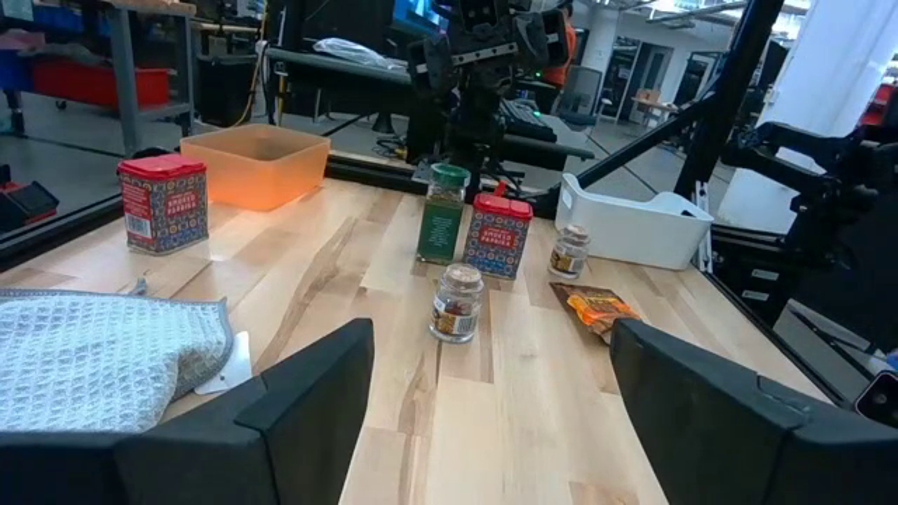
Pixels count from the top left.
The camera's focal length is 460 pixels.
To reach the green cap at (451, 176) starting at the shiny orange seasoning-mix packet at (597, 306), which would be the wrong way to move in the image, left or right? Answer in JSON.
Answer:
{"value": "right"}
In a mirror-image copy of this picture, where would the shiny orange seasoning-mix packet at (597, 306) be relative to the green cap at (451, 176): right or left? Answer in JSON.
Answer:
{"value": "left"}
